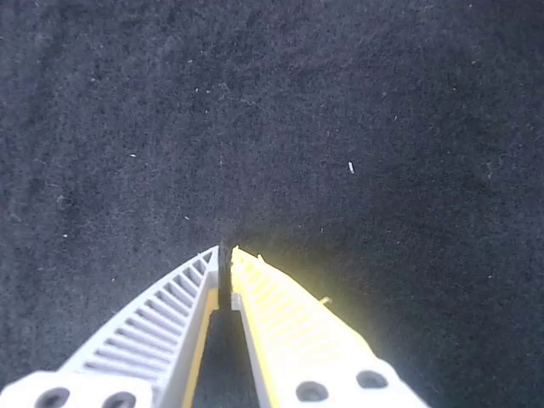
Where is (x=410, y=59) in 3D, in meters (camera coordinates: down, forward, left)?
(-0.051, 0.143, -0.055)

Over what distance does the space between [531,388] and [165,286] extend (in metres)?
0.132

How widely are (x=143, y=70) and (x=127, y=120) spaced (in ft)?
0.062

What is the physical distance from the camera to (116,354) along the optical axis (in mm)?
80

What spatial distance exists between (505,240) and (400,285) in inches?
1.62

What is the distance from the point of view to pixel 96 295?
0.136 meters

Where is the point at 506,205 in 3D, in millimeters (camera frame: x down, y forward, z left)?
(2, 140, -88)

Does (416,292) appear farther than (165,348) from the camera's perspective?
Yes

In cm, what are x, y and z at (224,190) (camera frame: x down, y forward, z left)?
(-0.3, 13.9, 1.4)

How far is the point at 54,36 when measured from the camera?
14.3 centimetres

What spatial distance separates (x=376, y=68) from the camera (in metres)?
0.143

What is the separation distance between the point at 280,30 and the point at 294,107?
29 mm

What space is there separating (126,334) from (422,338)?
10.1 cm

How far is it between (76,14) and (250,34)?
6.5cm

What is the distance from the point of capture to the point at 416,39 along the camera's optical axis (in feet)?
0.471

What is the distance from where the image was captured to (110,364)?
7.7cm

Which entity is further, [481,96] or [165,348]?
[481,96]

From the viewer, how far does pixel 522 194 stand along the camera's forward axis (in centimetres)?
14.0

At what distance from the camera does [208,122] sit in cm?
14.1

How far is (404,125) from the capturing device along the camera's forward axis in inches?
5.56
